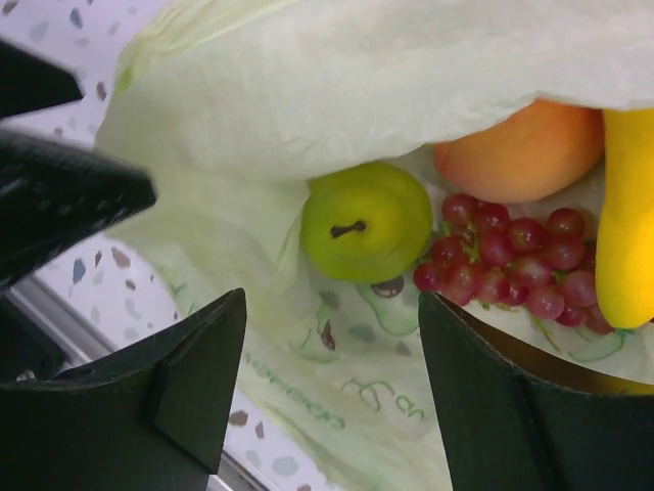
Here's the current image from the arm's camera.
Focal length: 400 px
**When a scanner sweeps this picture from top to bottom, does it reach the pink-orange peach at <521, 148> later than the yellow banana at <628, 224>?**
no

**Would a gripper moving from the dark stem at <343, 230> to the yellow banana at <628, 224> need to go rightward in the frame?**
yes

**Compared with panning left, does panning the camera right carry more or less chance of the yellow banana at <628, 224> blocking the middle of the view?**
more

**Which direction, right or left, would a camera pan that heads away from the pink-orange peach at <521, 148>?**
left

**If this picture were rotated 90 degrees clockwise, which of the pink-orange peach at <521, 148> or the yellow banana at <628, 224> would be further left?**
the yellow banana

